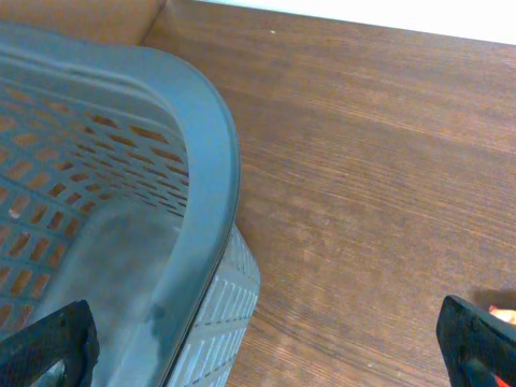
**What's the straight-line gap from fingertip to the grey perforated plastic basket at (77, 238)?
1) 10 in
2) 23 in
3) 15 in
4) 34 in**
3

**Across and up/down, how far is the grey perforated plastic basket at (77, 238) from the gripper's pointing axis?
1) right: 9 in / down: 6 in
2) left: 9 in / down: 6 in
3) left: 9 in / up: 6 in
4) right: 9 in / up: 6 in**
2

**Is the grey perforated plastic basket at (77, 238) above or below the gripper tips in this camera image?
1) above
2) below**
1

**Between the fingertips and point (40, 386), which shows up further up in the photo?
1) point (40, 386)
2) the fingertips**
2

